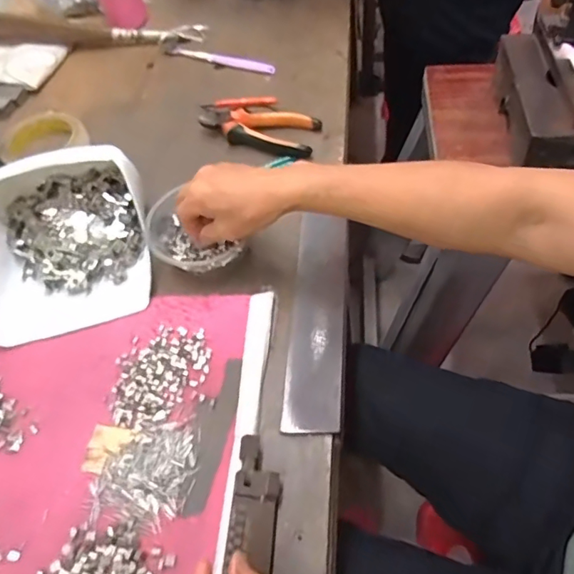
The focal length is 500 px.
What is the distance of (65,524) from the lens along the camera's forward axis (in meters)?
0.416

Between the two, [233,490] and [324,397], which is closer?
[233,490]

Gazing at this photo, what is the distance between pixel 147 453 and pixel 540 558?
39.3 cm

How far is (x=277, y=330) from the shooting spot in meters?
0.490

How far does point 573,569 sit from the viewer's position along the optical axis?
1.411 feet

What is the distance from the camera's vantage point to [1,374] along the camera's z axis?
19.24 inches

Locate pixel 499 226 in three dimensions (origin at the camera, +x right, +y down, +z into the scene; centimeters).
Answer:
(17.2, -4.9, 38.7)

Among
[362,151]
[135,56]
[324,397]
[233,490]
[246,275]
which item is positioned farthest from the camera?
[362,151]

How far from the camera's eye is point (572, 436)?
1.704ft

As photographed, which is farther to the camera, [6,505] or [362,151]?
[362,151]

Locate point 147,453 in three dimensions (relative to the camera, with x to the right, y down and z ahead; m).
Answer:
(-0.108, 0.129, 0.433)

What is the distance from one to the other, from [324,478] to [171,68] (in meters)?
0.590

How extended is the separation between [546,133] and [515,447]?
0.343m

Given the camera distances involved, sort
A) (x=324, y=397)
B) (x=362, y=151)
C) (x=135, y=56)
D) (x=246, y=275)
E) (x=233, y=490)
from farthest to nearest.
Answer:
(x=362, y=151) → (x=135, y=56) → (x=246, y=275) → (x=324, y=397) → (x=233, y=490)

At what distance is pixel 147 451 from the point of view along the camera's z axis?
0.433m

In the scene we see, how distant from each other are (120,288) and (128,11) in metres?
0.512

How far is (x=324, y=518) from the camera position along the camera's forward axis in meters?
0.404

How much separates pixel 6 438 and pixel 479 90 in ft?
2.234

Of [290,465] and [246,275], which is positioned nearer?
[290,465]

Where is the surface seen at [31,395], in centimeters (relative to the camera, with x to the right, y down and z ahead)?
(-21.6, 9.0, 47.6)

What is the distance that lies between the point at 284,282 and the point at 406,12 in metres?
0.577

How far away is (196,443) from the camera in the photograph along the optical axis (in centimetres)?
43.2

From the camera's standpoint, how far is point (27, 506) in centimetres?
42.9
